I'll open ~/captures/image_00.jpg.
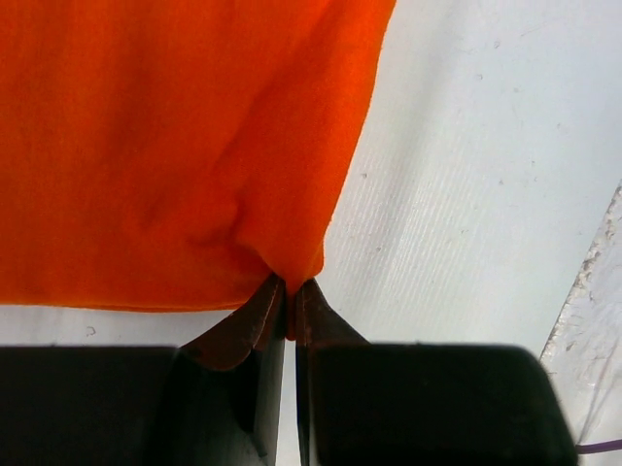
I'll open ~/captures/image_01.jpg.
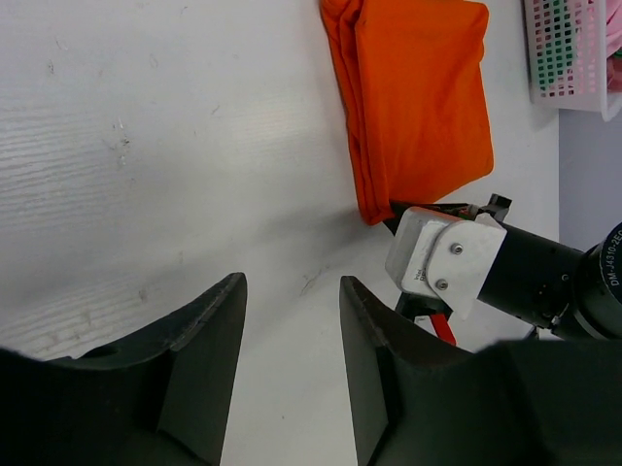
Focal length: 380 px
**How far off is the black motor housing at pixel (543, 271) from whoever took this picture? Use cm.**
22.8

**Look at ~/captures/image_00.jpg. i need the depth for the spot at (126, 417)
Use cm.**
3.4

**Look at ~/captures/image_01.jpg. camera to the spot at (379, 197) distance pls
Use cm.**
32.2

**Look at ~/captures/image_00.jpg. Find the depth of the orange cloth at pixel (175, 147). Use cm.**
13.5

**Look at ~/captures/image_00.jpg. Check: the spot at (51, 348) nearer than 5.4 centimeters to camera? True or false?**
True

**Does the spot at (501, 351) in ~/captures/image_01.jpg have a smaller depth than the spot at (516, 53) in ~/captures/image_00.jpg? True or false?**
True

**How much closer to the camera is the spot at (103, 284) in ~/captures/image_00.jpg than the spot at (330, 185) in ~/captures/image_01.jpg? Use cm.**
17.0

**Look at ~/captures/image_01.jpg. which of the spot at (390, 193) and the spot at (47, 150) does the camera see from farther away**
spot at (390, 193)

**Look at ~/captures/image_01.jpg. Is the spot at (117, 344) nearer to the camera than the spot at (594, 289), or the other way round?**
spot at (117, 344)

